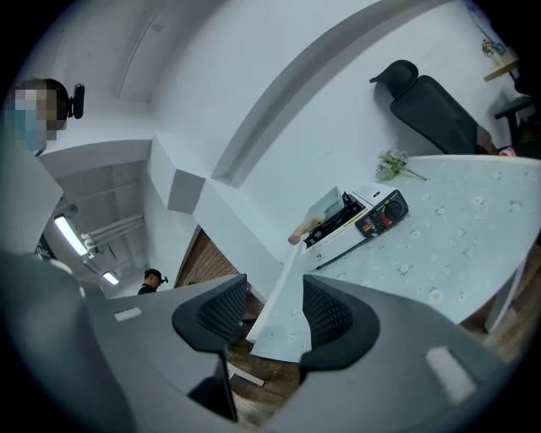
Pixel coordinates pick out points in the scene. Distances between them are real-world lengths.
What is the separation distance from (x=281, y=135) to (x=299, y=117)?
5.71 inches

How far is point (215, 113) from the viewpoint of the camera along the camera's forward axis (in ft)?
2.016

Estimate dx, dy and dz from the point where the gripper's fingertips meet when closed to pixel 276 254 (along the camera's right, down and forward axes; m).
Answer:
(0.036, 0.187, 0.630)

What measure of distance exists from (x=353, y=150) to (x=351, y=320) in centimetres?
71.3

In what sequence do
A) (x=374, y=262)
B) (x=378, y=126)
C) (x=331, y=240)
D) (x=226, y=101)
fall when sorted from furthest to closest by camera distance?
(x=226, y=101)
(x=378, y=126)
(x=331, y=240)
(x=374, y=262)

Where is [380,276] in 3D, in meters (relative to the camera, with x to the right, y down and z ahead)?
(0.200, 0.115, 0.178)

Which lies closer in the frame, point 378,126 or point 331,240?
point 331,240

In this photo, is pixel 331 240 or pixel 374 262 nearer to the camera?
pixel 374 262

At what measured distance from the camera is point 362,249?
0.919 feet

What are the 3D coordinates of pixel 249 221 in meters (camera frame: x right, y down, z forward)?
(-0.134, 0.045, 0.764)

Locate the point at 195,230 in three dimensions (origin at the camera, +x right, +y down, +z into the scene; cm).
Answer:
(-73.7, 15.4, 112.5)

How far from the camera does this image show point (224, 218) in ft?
2.582

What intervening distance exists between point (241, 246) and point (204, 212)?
37.0cm

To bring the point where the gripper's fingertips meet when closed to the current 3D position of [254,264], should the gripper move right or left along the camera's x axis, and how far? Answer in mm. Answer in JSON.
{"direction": "left", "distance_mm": 112}

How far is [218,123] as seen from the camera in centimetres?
62.9

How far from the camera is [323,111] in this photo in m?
0.524

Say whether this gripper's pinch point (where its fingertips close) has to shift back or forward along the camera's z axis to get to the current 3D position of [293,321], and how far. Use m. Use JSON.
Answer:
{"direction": "forward", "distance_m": 0.143}

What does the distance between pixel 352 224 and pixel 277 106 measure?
2.422 ft

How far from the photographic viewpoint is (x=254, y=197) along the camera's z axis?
863 millimetres

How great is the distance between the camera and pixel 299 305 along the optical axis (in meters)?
0.287

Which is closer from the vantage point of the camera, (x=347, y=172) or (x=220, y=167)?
(x=347, y=172)

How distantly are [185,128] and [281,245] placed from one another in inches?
43.91

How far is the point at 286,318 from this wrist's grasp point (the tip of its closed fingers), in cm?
28.1

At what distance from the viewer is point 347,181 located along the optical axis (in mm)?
596

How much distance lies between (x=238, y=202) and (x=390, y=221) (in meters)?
0.759

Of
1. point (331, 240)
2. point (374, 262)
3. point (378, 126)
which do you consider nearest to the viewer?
point (374, 262)

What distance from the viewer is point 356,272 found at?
0.780ft
